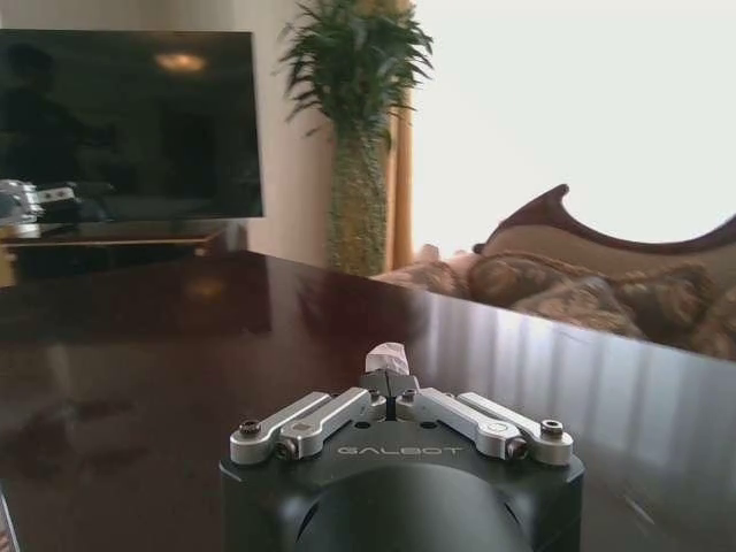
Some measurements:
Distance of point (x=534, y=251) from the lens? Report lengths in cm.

160.4 cm.

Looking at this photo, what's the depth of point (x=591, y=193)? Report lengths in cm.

200.6 cm.

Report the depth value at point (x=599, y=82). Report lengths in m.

1.935 m.

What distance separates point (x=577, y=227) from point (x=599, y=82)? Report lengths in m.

0.814 m.

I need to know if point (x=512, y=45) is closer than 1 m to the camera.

No.

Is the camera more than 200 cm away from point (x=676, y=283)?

No.

